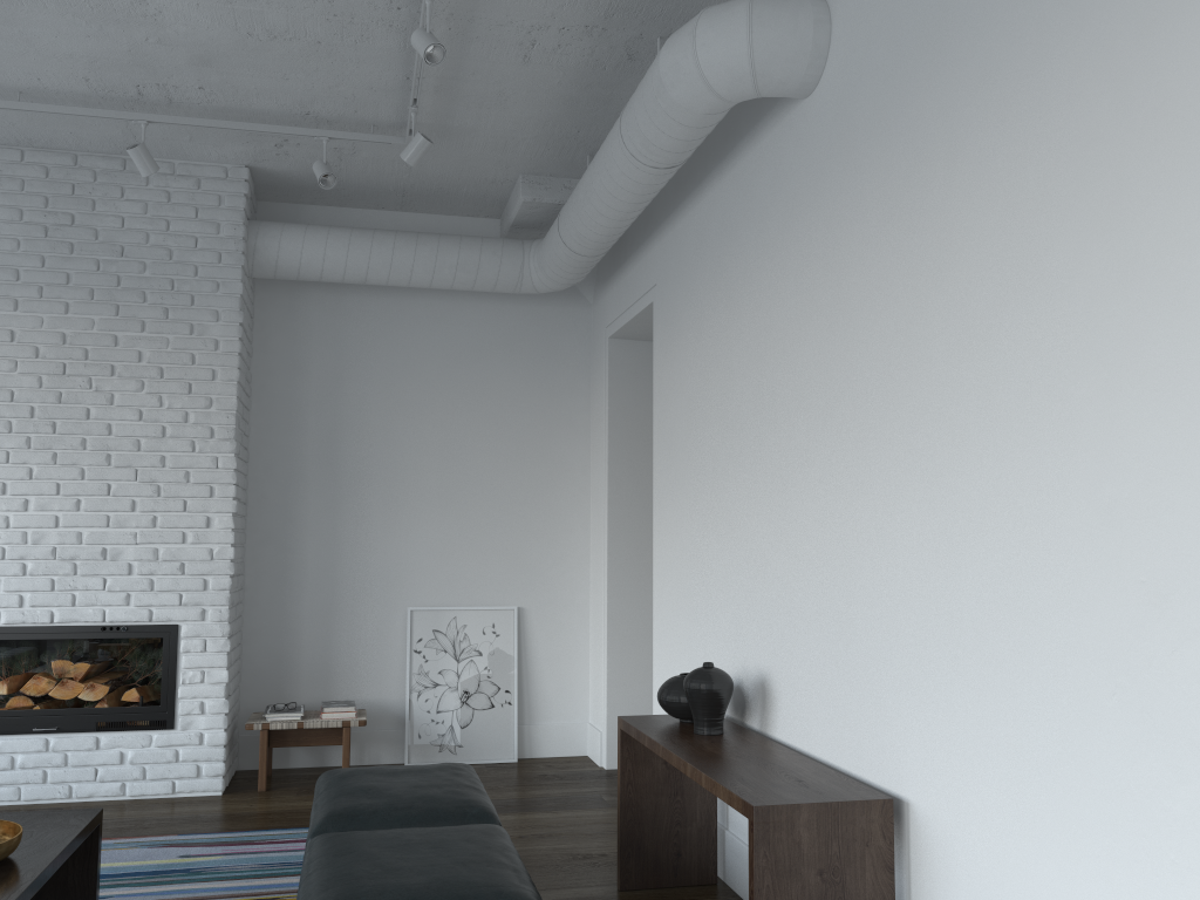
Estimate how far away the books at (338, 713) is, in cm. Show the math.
Endpoints: (321, 714), (357, 714)
True size ≈ 19.3 cm
Size in pixels = 357 − 321 = 36 px
Focal length ≈ 1040 px
Distance from the camera = focal length × true size ÷ size in pixels = 1040 × 19.3 ÷ 36 = 557.6 cm
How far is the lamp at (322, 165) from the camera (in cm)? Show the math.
Endpoints: (322, 138), (333, 188)
True size ≈ 23.8 cm
Size in pixels = √((333 − 322)² + (188 − 138)²) = 51 px
Distance from the camera = focal length × true size ÷ size in pixels = 1040 × 23.8 ÷ 51 = 485.3 cm
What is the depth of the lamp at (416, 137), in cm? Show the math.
Endpoints: (417, 100), (404, 161)
True size ≈ 27.6 cm
Size in pixels = √((417 − 404)² + (161 − 100)²) = 62 px
Distance from the camera = focal length × true size ÷ size in pixels = 1040 × 27.6 ÷ 62 = 463.0 cm
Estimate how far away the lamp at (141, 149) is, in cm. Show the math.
Endpoints: (141, 121), (156, 173)
True size ≈ 24.3 cm
Size in pixels = √((156 − 141)² + (173 − 121)²) = 54 px
Distance from the camera = focal length × true size ÷ size in pixels = 1040 × 24.3 ÷ 54 = 468.0 cm
